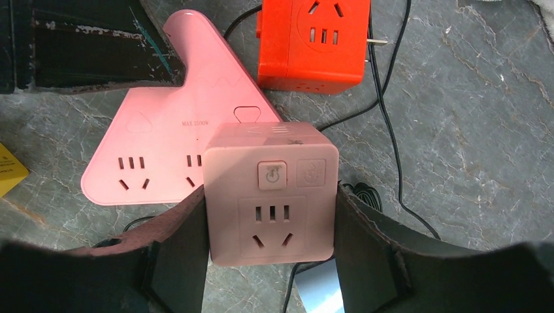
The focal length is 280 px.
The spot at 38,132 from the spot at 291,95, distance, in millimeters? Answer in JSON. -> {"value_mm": 182}
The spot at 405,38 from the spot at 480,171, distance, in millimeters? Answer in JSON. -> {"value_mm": 124}
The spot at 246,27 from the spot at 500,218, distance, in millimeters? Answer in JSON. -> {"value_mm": 257}
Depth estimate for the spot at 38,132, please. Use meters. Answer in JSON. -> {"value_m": 0.197}
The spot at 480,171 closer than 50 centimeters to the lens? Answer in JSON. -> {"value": true}
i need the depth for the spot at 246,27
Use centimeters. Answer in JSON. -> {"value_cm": 20.0}
